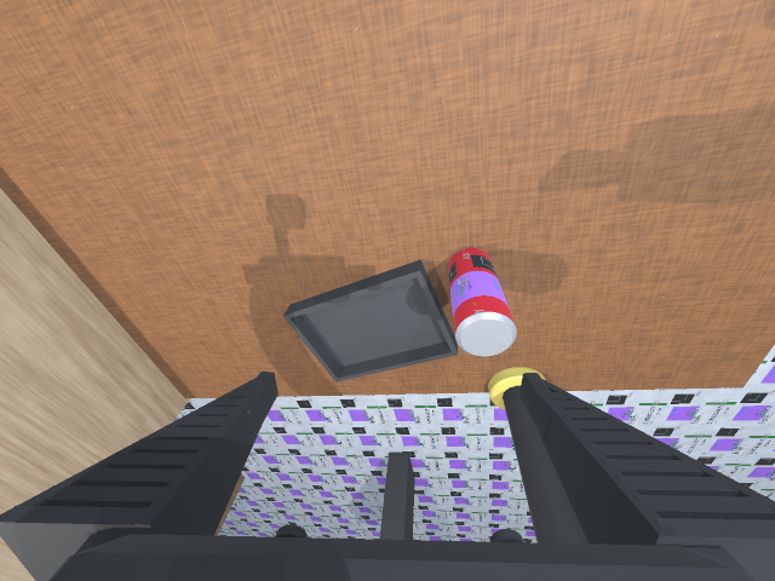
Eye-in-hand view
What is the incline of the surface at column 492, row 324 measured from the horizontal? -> approximately 2°
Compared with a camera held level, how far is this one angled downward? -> approximately 55°
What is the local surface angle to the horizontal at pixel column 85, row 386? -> approximately 90°
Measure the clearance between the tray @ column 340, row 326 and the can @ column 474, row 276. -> approximately 2.7 cm
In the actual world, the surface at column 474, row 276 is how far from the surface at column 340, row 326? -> approximately 23.1 cm
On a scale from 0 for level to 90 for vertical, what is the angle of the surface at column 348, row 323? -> approximately 0°
